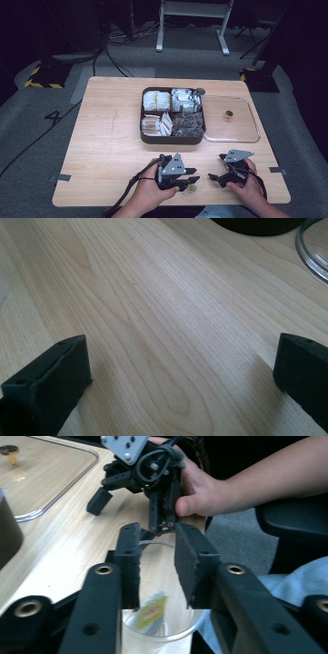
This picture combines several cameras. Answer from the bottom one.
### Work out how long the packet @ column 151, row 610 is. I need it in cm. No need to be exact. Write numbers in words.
five centimetres

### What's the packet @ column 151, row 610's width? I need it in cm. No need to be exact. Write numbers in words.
three centimetres

